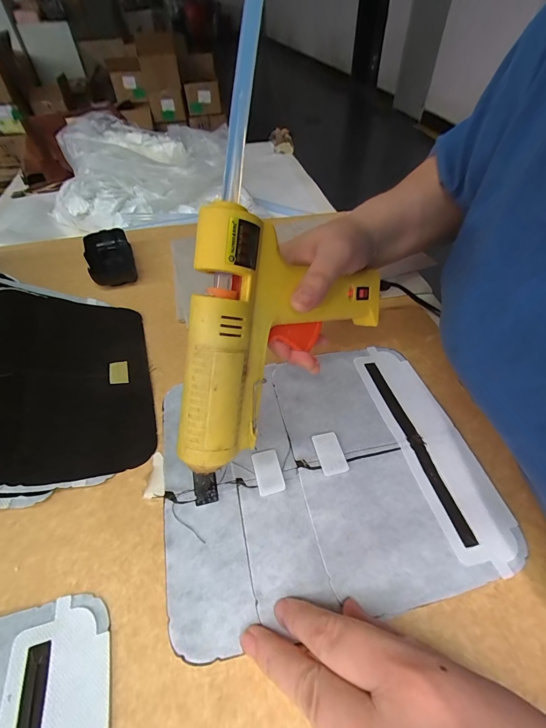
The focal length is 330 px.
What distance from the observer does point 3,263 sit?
43.9cm

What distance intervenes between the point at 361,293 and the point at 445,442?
134 millimetres

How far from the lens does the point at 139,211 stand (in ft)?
1.917

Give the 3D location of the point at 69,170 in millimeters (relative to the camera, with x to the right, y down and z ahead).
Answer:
(-516, -490, 838)

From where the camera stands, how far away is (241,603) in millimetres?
194

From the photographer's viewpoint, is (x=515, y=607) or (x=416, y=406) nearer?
(x=515, y=607)

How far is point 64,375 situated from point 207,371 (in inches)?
6.53

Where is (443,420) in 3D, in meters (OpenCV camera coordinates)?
(0.139, 0.046, 0.269)

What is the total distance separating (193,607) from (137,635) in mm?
32

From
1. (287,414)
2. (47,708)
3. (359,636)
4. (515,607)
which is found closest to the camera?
(359,636)

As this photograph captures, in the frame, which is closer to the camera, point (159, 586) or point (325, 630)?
point (325, 630)

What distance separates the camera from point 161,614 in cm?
19.1

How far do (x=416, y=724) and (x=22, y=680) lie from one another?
0.634 feet

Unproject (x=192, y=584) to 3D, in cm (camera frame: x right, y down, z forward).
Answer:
(-4.9, 13.4, 20.1)

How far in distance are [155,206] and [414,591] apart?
25.59 inches

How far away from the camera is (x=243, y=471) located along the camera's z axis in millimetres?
245

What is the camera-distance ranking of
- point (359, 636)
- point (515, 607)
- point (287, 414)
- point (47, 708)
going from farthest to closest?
point (287, 414)
point (515, 607)
point (47, 708)
point (359, 636)

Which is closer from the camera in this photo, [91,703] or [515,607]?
[91,703]

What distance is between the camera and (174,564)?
207mm

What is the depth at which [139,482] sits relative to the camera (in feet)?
0.800

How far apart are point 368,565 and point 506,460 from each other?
0.451 feet

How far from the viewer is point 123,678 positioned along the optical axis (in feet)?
0.572

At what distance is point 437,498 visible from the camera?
229 mm
